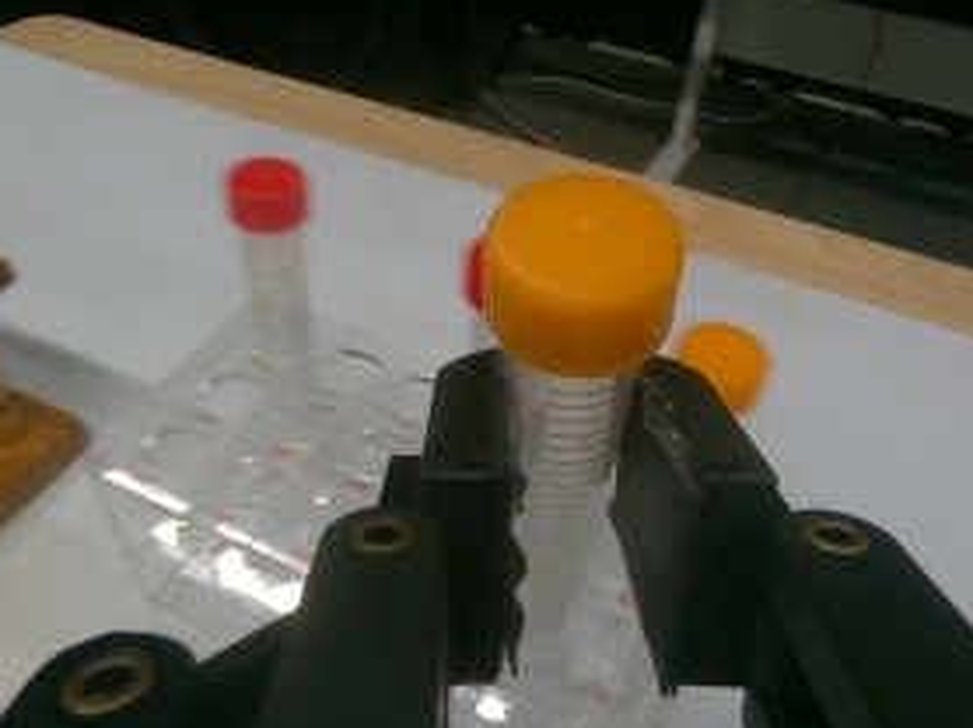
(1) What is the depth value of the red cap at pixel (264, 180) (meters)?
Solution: I'd estimate 0.191m.
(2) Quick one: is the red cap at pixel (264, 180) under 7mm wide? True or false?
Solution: False.
